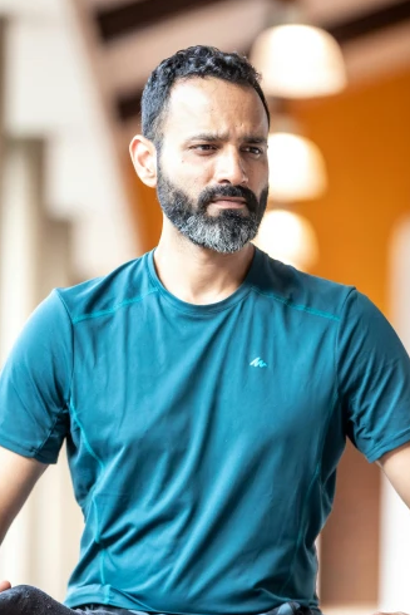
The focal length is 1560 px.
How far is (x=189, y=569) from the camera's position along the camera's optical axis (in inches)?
104

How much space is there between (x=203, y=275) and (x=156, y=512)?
44 cm

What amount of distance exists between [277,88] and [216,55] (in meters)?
3.28

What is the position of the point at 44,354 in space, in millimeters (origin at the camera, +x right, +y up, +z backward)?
(-285, -83, -2770)

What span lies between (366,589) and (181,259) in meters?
11.5

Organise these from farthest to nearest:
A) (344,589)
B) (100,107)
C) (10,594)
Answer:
1. (344,589)
2. (100,107)
3. (10,594)

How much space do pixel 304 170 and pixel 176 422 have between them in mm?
5178

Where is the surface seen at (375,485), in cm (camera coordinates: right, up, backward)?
(152, -158, -1391)

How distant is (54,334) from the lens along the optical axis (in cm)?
278

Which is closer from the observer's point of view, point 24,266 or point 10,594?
point 10,594

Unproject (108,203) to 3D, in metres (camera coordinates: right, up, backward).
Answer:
(-0.68, 0.72, -10.93)

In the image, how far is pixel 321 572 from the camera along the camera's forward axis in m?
13.9

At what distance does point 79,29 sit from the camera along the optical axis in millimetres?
7341

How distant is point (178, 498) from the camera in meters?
2.66

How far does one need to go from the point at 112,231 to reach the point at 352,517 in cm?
371

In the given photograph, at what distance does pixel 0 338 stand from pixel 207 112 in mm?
6560

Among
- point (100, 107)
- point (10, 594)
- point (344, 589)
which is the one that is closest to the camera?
point (10, 594)

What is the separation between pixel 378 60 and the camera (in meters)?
12.5

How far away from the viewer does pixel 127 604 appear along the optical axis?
8.74 feet

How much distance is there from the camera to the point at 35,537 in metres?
10.1

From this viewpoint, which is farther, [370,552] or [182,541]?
[370,552]

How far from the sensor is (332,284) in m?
2.83
